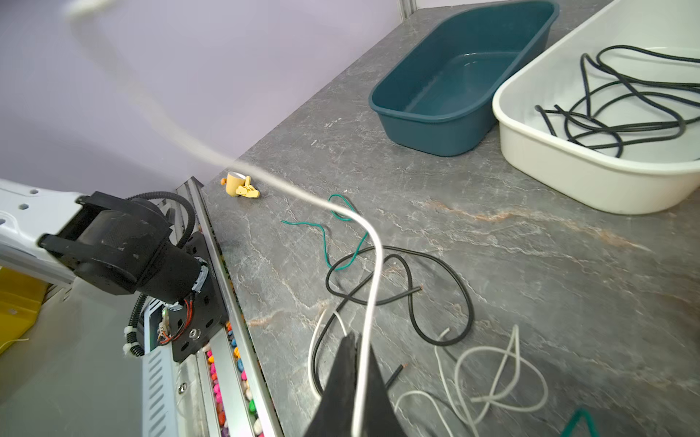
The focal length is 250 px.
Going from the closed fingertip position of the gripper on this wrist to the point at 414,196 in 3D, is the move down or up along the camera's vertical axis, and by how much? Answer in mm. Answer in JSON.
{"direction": "up", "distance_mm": 66}

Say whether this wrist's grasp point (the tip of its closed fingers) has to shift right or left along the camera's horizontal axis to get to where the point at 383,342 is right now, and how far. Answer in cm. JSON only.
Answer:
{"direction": "right", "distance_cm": 2.7}

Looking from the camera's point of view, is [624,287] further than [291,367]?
No

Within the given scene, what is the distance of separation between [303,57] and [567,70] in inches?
20.99

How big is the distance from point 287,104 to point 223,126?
162 mm

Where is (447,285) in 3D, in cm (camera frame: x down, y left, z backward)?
(6.5, -8.5, -22.4)

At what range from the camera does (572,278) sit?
19.1cm

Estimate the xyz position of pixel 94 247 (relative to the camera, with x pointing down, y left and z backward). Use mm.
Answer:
(34, 247, -233)

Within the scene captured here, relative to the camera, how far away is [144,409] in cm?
26.9

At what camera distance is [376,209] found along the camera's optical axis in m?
0.310

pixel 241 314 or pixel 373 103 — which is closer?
pixel 241 314

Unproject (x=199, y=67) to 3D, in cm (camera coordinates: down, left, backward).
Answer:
(-27.3, 31.4, -49.9)

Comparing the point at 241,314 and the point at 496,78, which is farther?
the point at 496,78

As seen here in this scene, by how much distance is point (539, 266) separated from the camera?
0.205 m

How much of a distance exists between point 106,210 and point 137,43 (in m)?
0.360

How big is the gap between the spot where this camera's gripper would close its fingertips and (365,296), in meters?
0.157

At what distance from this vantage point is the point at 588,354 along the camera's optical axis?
6.46 inches

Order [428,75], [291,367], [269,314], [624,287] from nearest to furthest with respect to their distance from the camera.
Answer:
[624,287] < [291,367] < [269,314] < [428,75]

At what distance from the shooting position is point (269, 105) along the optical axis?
60.6 cm

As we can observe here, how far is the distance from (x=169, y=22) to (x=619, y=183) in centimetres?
66.9

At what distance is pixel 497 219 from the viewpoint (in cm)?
24.2

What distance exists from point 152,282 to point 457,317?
1.072 feet

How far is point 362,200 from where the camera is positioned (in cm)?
32.8

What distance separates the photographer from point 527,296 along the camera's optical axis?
19.6 centimetres

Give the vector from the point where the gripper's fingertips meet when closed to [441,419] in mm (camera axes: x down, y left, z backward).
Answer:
(89, -63, -79)

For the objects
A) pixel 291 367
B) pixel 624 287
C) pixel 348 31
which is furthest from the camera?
pixel 348 31

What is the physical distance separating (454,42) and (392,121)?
0.220 metres
